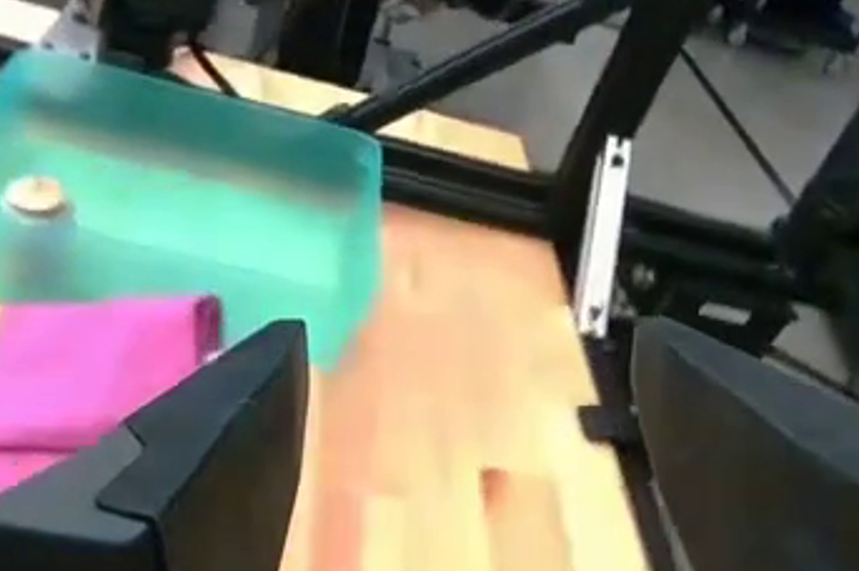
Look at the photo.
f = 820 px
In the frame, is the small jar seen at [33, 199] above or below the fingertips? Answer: above
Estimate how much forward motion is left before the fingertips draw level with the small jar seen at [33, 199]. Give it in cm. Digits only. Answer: 31.7
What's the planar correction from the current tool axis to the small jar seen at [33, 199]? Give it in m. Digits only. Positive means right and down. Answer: (-0.200, 0.081)
